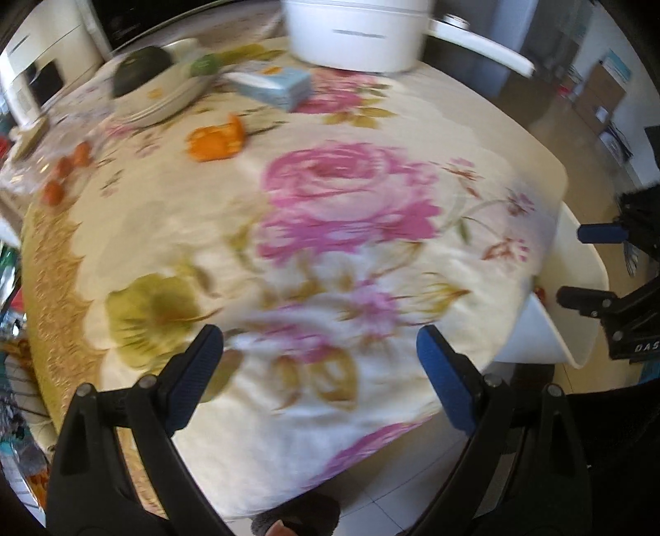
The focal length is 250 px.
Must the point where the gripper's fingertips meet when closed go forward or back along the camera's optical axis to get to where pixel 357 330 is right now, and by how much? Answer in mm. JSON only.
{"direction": "forward", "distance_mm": 44}

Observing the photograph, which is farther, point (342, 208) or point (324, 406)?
point (342, 208)

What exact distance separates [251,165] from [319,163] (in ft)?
0.22

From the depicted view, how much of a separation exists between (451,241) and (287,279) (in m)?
0.14

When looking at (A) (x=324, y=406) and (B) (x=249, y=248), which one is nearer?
(A) (x=324, y=406)

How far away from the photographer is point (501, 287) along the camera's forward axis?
6.95 inches

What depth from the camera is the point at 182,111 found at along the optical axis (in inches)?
10.68

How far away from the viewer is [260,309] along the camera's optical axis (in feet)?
0.59

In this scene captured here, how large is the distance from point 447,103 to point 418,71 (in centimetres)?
9.7

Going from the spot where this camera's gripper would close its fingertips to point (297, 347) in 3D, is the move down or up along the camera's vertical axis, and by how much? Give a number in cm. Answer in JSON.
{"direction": "down", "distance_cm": 2.7}

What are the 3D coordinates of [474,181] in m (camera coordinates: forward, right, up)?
(0.220, 0.162, 0.082)

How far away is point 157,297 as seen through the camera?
0.18 m

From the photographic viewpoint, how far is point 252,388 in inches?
6.30

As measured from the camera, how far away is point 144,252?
19.7 cm

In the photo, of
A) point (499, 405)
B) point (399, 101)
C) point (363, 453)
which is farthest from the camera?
point (399, 101)

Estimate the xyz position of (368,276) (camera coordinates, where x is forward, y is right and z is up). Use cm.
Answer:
(18.7, 3.7, -1.2)

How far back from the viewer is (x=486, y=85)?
34.5 centimetres

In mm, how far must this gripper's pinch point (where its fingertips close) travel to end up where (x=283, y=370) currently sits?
60

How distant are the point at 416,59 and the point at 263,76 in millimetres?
247

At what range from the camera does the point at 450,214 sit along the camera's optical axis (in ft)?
0.67

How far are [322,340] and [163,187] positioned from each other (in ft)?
0.72

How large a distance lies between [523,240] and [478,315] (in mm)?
104

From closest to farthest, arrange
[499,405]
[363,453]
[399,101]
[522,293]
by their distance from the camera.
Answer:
[499,405] → [363,453] → [522,293] → [399,101]

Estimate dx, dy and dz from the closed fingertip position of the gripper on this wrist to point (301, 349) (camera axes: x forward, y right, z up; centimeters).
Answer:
(4.0, -1.2, -2.8)

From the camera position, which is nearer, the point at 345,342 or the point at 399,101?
the point at 345,342

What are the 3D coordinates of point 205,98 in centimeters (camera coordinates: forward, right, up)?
(27.8, -15.9, 22.6)

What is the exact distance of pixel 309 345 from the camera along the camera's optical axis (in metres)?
0.17
